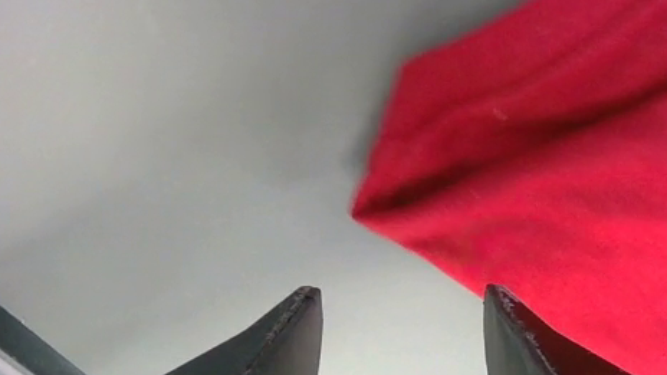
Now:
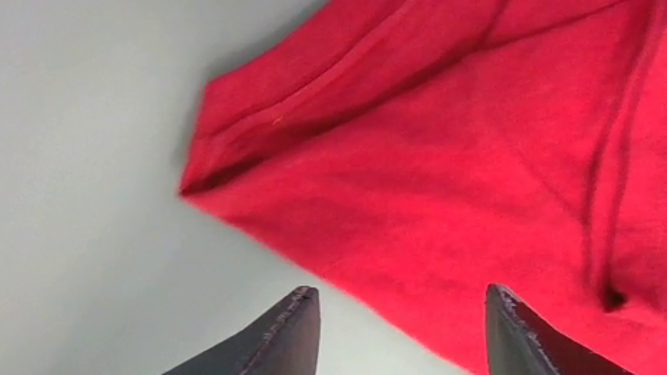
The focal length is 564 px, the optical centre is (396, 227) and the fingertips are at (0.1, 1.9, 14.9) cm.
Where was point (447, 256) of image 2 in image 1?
out of view
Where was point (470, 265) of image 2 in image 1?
out of view
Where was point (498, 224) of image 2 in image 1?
out of view
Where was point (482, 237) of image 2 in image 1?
out of view
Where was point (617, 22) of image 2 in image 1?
out of view
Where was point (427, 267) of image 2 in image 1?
[655, 311]
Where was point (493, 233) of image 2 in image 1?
out of view
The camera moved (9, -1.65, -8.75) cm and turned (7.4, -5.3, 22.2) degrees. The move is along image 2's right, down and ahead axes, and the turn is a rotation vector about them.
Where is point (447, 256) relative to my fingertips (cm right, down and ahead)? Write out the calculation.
Same point in image 1: out of view, so can't triangulate
Estimated depth ≈ 26.4 cm
Right of the camera = (x - centre x) × depth / focal length = (447 - 396) × 26.4 / 564 = 2.4 cm
Down from the camera = (y - centre y) × depth / focal length = (256 - 227) × 26.4 / 564 = 1.4 cm
Offset = (right, down, depth) - fingertips = (2.4, 1.4, 26.4) - (0.1, 1.9, 14.9) = (2.3, -0.5, 11.5) cm
Would the fingertips close on that exact spot? no
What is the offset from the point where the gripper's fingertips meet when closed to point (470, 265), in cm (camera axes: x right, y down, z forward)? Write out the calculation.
Same point in image 1: out of view, so can't triangulate
Estimated depth ≈ 26.7 cm
Right of the camera = (x - centre x) × depth / focal length = (470 - 396) × 26.7 / 564 = 3.5 cm
Down from the camera = (y - centre y) × depth / focal length = (265 - 227) × 26.7 / 564 = 1.8 cm
Offset = (right, down, depth) - fingertips = (3.5, 1.8, 26.7) - (0.1, 1.9, 14.9) = (3.4, -0.1, 11.8) cm
Would the fingertips close on that exact spot? no
